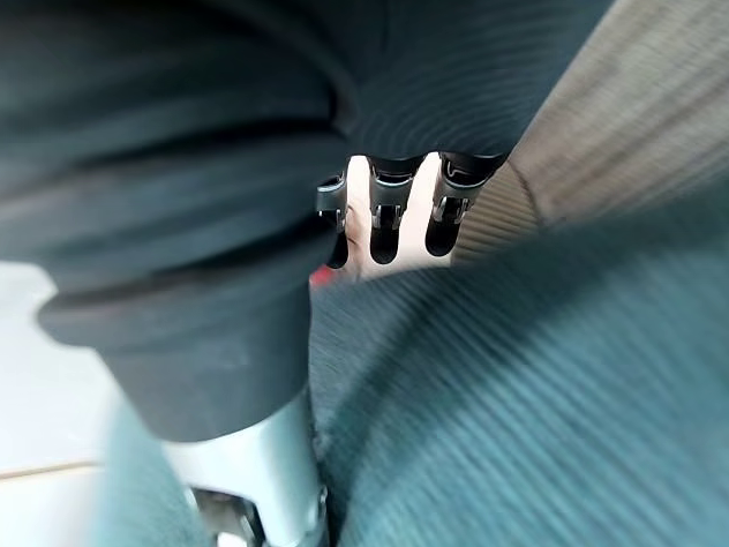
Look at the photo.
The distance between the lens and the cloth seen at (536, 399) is 106 mm.
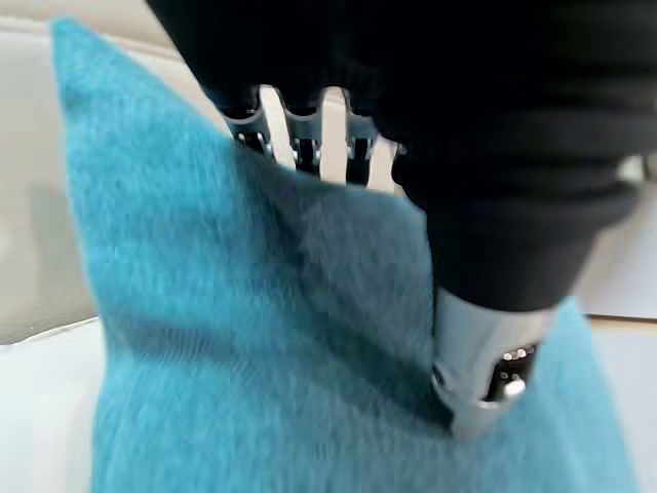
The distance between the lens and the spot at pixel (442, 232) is 69 mm.
